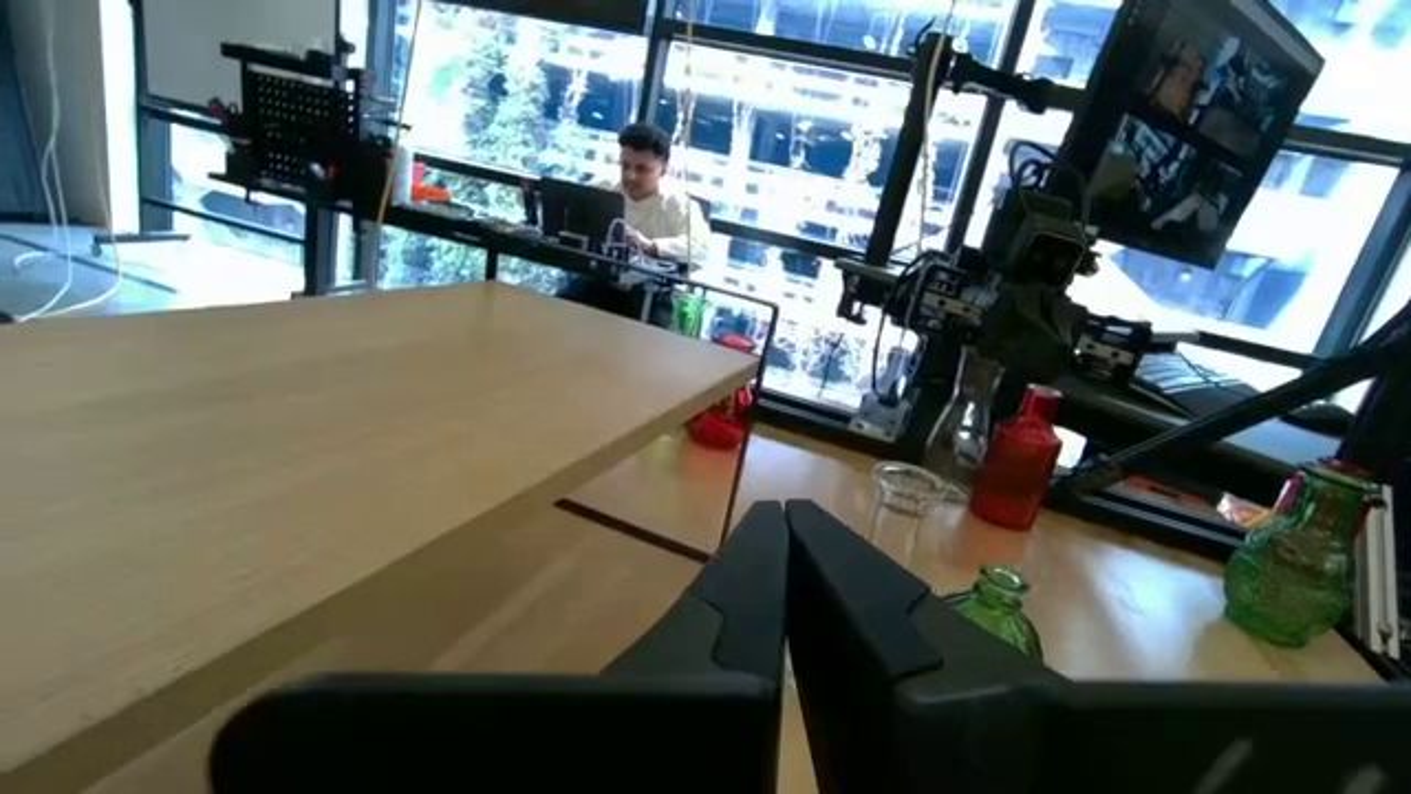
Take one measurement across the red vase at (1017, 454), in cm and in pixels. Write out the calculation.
Physical span ≈ 5.7 cm
Edge pixels: (990, 445), (1055, 467)
Span in pixels = √((1055 - 990)² + (467 - 445)²) = 69 px
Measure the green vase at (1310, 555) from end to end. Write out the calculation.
Physical span ≈ 13.8 cm
Edge pixels: (1252, 633), (1365, 482)
Span in pixels = √((1365 - 1252)² + (633 - 482)²) = 189 px
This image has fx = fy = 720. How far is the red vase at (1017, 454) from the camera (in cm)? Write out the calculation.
Depth = focal length × physical span / span in pixels = 720 × 5.7 / 69 = 59.5 cm
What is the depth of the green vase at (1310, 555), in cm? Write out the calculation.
Depth = focal length × physical span / span in pixels = 720 × 13.8 / 189 = 52.6 cm
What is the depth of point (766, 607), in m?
0.070
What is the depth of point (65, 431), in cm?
17.9
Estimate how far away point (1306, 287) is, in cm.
284.6
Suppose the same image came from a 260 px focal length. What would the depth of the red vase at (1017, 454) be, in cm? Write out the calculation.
Depth = focal length × physical span / span in pixels = 260 × 5.7 / 69 = 21.5 cm
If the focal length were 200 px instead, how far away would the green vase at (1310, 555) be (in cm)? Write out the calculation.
Depth = focal length × physical span / span in pixels = 200 × 13.8 / 189 = 14.6 cm
